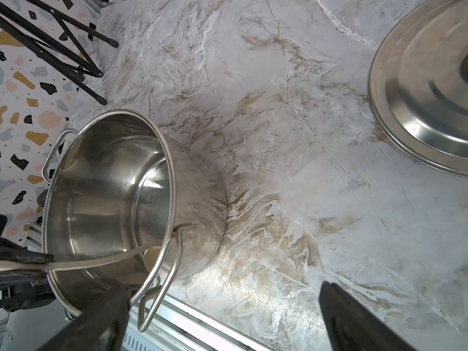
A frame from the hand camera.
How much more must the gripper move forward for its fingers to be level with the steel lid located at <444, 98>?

220 millimeters.

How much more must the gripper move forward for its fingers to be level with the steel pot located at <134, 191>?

331 millimeters.

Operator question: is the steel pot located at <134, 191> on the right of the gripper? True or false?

False.

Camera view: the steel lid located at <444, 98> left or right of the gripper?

Right.

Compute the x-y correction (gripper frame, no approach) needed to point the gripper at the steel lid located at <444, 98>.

283 millimeters to the right and 58 millimeters up.

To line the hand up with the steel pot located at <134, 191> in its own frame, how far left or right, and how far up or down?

213 millimeters to the left and 140 millimeters down.

